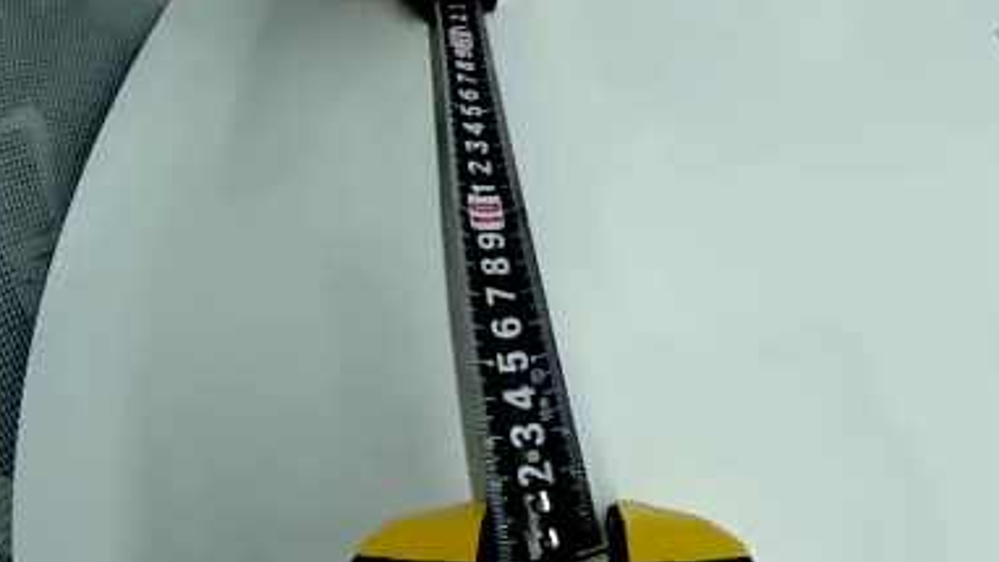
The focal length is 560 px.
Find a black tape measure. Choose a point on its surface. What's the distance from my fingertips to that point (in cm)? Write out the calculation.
Where the fingertips would meet: at (574, 499), depth ≈ 12.5 cm
Black tape measure: at (545, 521), depth ≈ 11.6 cm
Ahead = object depth − fingertip depth = 11.6 − 12.5 = -0.9 cm
Right of the fingertips ≈ -0.7 cm
Down from the fingertips ≈ 0.1 cm
Straight-line distance = √(ahead² + right² + down²) = √((-0.9)² + (-0.7)² + 0.1²) = 1.1 cm
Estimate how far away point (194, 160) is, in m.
0.201
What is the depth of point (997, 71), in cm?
26.3
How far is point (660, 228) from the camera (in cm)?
18.3
